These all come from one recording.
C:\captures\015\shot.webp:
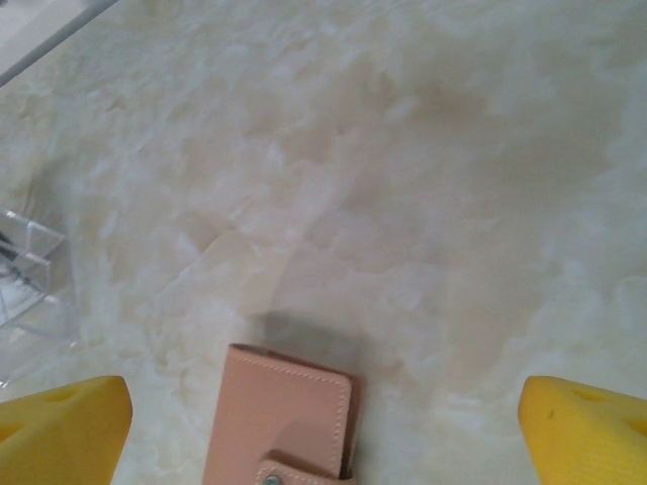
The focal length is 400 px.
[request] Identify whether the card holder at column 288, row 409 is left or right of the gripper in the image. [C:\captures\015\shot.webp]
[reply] left
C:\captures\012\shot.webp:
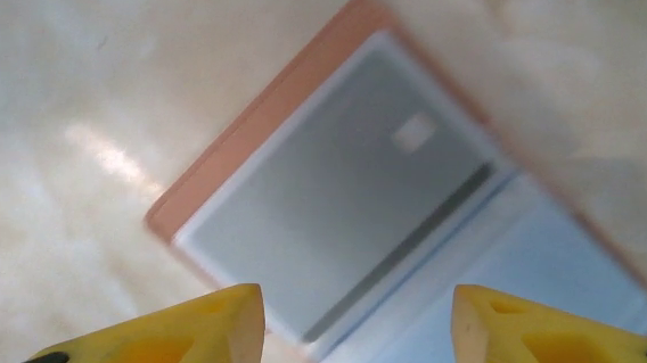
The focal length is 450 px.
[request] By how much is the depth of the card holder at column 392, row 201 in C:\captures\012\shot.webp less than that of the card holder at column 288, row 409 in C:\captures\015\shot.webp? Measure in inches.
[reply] 1.5
